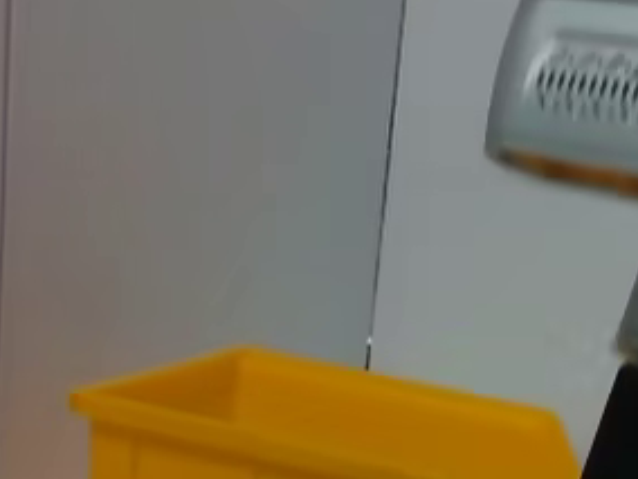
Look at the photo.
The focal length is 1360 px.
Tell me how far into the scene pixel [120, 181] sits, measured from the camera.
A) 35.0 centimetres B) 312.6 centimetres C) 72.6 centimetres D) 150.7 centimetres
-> C
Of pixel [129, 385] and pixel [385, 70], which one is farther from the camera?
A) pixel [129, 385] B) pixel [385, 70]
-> B
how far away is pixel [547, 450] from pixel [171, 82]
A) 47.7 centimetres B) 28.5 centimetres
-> B
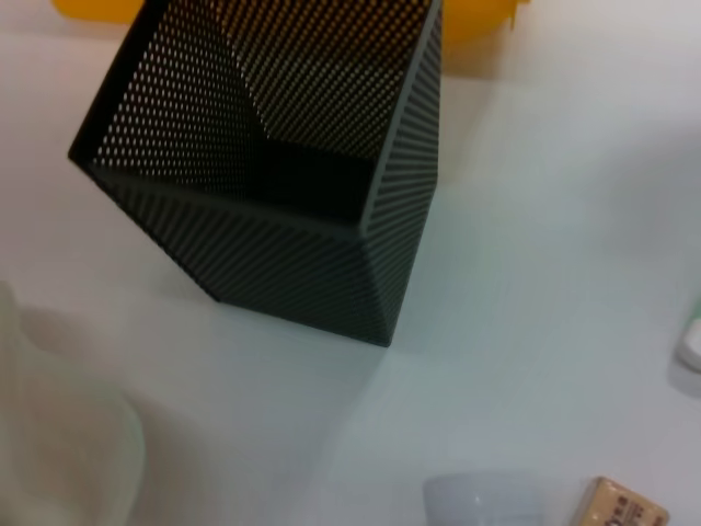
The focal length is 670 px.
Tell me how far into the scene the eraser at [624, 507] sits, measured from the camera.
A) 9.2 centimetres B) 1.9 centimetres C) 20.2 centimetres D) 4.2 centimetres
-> C
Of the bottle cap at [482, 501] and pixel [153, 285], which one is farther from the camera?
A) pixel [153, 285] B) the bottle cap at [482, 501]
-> A
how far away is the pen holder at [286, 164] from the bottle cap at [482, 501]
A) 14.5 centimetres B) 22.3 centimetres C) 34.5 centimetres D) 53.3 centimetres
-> A
